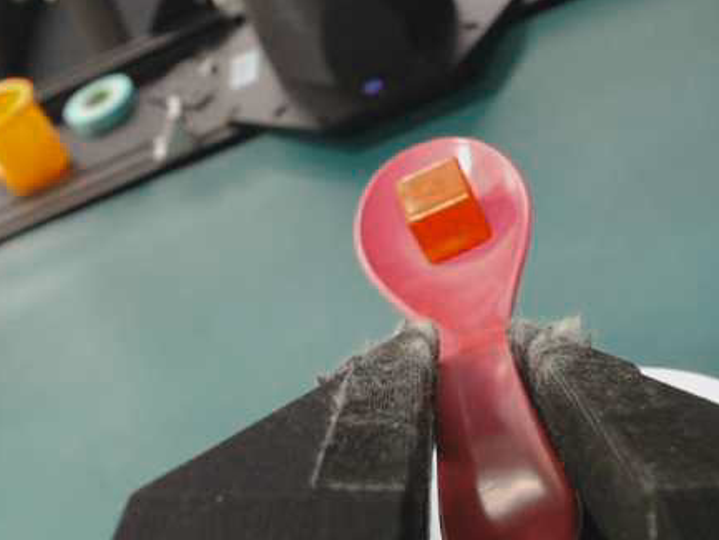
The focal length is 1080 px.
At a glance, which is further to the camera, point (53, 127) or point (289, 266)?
point (53, 127)

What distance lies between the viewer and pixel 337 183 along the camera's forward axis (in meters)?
0.649

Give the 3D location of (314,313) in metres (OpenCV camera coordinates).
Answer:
(-0.024, 0.023, 0.568)

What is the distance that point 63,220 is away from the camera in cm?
74.5

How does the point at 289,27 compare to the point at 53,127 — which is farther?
the point at 53,127

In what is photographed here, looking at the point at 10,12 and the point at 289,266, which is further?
the point at 10,12

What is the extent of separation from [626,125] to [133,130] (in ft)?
1.234

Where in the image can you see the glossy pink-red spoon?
(502, 461)

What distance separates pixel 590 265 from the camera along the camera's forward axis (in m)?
0.515

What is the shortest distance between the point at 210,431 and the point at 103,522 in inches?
2.59

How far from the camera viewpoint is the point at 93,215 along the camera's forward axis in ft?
2.406

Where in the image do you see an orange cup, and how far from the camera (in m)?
(12,133), 0.756 m

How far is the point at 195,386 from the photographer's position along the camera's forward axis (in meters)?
0.561

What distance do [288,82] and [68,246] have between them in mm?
179

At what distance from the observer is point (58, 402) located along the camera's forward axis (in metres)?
0.595

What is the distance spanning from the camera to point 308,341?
1.815 feet

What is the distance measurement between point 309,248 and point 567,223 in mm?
150

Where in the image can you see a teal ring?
(98, 102)

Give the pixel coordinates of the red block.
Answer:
(442, 210)

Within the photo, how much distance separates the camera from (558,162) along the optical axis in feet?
1.912

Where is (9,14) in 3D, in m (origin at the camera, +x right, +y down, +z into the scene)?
(-0.448, -0.327, 1.414)
